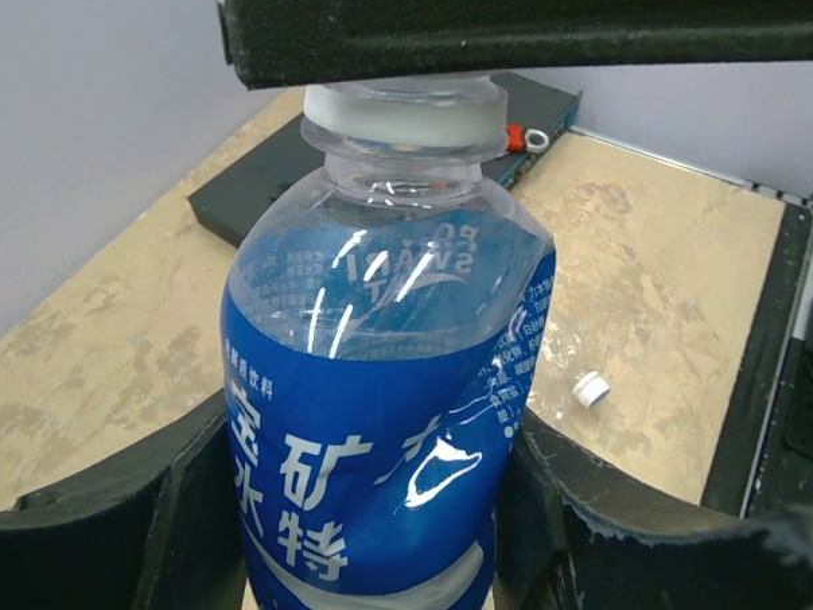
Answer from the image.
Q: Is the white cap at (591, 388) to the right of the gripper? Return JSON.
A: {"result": true}
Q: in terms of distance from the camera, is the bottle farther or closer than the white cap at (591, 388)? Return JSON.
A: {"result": "closer"}
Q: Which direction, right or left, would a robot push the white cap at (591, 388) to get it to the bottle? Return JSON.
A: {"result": "left"}
